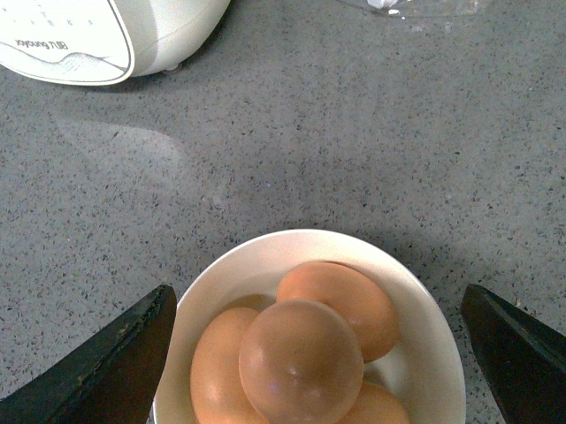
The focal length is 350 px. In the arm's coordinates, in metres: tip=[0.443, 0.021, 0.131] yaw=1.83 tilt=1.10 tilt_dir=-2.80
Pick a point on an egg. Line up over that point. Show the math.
Egg: at (301, 357)
Where the gripper would land: (314, 309)
Offset right in the image ≈ -0.004 m
Offset up in the image ≈ -0.014 m
Image right, in the arm's axes = (cos(yaw), sin(yaw)) = (cos(1.83), sin(1.83)) = (-0.256, 0.967)
Image up, in the arm's axes = (-sin(yaw), cos(yaw)) = (-0.967, -0.256)
Move = offset right * image right + offset up * image up = -0.004 * (-0.256, 0.967) + (-0.014) * (-0.967, -0.256) = (0.015, 0.000) m
Target = tip + move = (0.443, 0.021) + (0.015, 0.000) = (0.458, 0.021) m
Length of the move = sqrt(0.015^2 + 0.000^2) = 0.015 m
Lined up already (within 0.02 m)? 0.015 < 0.02, so yes
